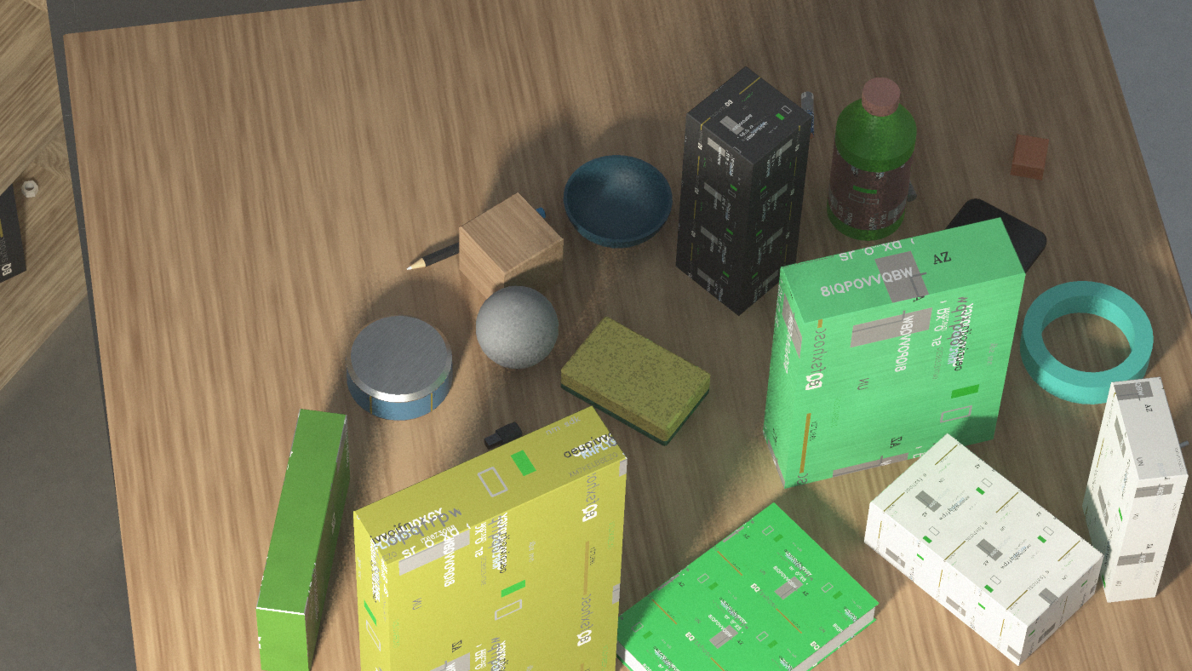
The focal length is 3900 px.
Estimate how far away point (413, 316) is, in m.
3.14
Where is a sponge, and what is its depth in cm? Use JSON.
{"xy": [635, 381], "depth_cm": 312.0}
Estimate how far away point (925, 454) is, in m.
3.05
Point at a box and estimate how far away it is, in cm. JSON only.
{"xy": [982, 548], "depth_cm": 299.7}
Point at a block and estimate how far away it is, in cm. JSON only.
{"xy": [1029, 157], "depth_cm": 326.9}
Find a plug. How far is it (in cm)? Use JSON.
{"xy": [503, 435], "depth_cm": 310.4}
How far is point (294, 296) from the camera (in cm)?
319.0
